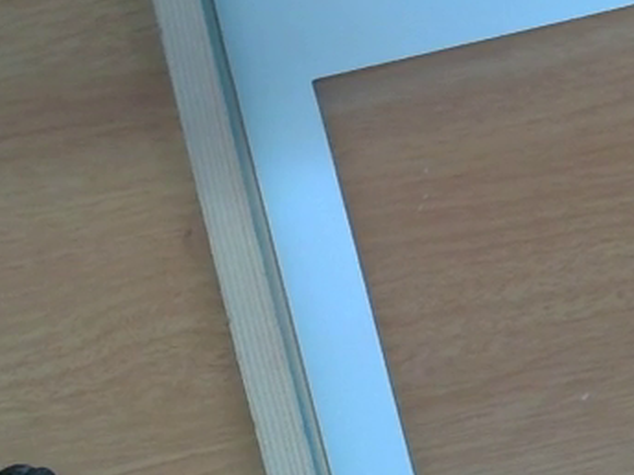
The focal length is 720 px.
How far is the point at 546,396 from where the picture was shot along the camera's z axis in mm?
229

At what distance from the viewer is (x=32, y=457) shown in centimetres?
23.9

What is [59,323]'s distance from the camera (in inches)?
9.55

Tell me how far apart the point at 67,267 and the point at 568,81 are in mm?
178

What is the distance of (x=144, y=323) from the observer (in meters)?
0.241

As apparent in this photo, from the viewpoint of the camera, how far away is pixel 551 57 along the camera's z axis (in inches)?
9.49

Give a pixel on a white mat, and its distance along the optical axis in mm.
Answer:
(349, 282), 235 mm

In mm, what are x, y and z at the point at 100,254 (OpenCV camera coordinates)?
(-70, 6, 244)

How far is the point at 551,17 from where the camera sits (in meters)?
0.241

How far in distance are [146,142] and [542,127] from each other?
0.435 feet

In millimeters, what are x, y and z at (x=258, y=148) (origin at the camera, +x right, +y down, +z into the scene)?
(-18, -29, 241)

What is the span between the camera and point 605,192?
23.5 centimetres

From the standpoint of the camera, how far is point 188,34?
0.764 ft

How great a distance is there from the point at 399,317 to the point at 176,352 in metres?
0.073

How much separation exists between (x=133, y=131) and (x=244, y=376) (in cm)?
9.1
